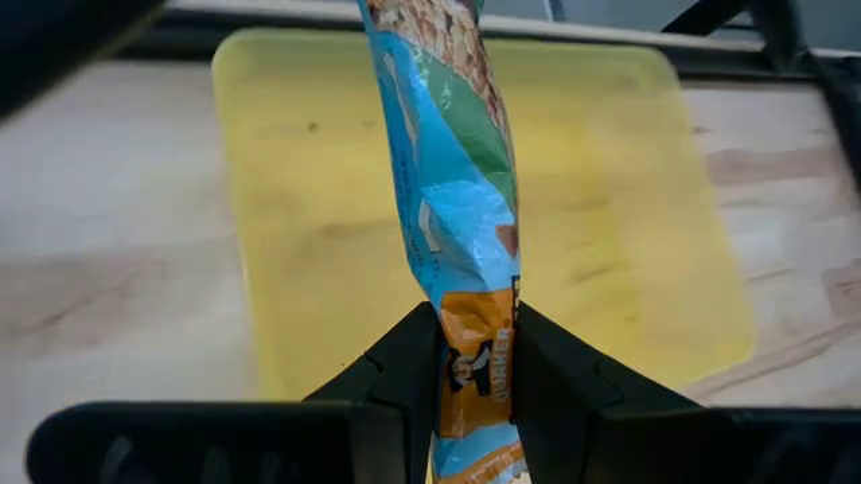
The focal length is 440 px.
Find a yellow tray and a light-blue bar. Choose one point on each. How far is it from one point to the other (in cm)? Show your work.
Yellow tray: at (632, 214), depth ~ 30.4 cm
Light-blue bar: at (451, 202), depth ~ 8.7 cm
Difference across the image ~ 13.6 cm
Depth difference = 30.4 - 8.7 = 21.7 cm
Total distance = sqrt(difference across the image**2 + depth difference**2) = sqrt(13.6**2 + 21.7**2) = 25.6 cm
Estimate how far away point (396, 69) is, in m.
0.089
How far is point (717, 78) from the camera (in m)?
0.388
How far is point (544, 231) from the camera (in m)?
0.282
